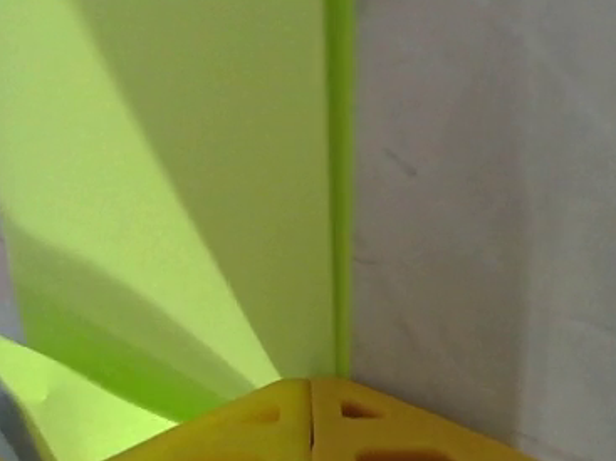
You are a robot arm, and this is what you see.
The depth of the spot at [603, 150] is two inches.
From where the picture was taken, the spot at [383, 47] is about three inches away.
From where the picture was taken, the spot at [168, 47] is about four inches away.
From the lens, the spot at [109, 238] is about five inches away.
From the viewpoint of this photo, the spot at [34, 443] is seven inches away.
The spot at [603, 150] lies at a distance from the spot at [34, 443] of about seven inches.
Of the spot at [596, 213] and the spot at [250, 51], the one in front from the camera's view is the spot at [596, 213].
